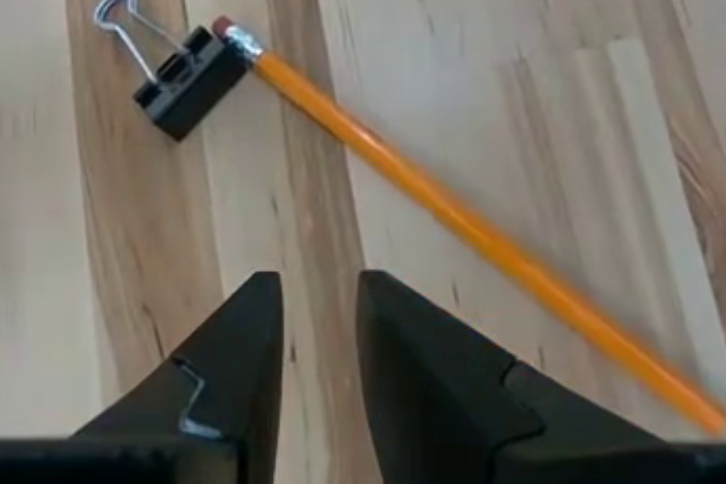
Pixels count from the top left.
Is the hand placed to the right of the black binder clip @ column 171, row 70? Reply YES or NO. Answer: YES
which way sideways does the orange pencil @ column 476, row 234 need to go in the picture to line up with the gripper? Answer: left
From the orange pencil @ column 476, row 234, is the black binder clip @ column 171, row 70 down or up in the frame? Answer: up
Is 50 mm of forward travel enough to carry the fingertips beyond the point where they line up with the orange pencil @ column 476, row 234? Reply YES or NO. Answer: NO
